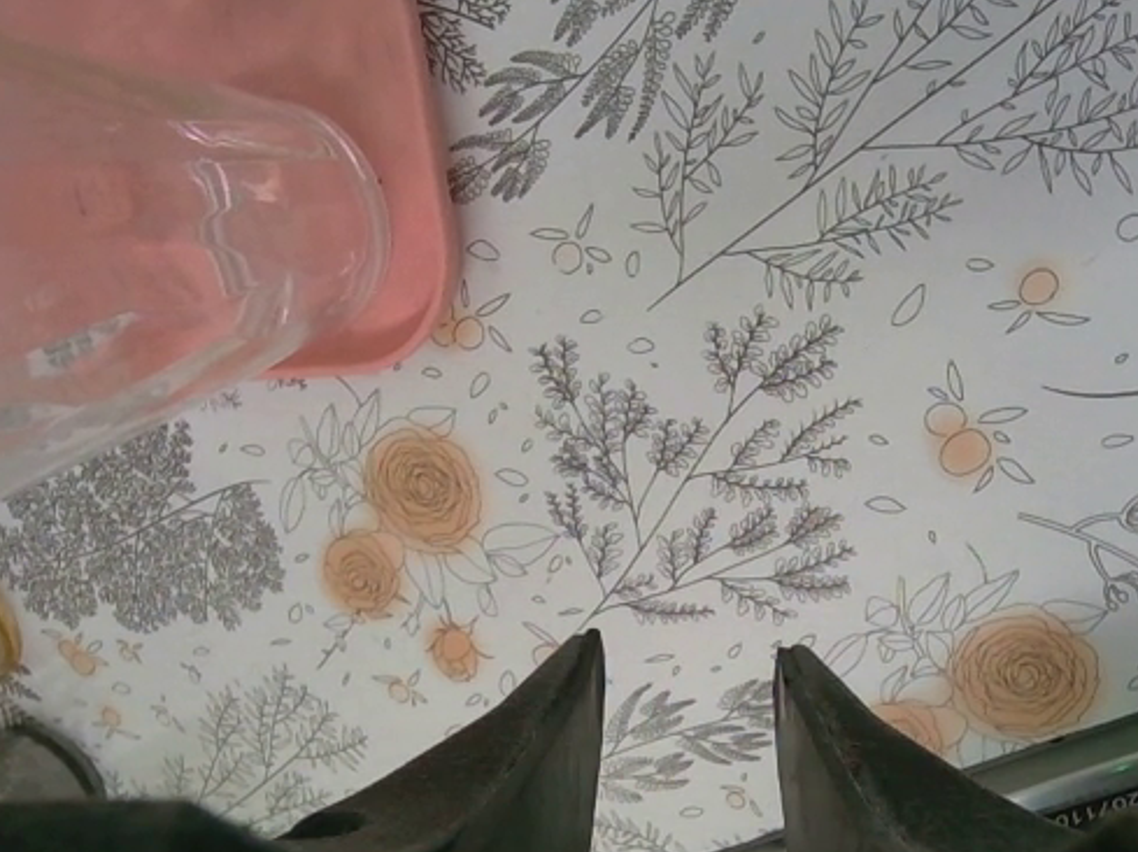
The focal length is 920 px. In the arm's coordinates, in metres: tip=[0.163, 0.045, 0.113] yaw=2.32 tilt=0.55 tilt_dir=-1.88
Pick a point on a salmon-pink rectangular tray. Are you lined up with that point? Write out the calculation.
Salmon-pink rectangular tray: at (338, 52)
Where the gripper would land: (807, 468)
Gap right in the image ≈ -0.122 m
Gap up in the image ≈ 0.100 m
Image right, in the arm's axes = (cos(yaw), sin(yaw)) = (cos(2.32), sin(2.32)) = (-0.681, 0.732)
Image up, in the arm's axes = (-sin(yaw), cos(yaw)) = (-0.732, -0.681)
Move = gap right × image right + gap up × image up = -0.122 × (-0.681, 0.732) + 0.100 × (-0.732, -0.681) = (0.010, -0.157) m
New position = tip + move = (0.163, 0.045) + (0.010, -0.157) = (0.173, -0.112) m
Length of the move = √(0.010² + (-0.157)²) = 0.157 m
Lined up (within 0.02 m)? 0.157 ≥ 0.02, so no
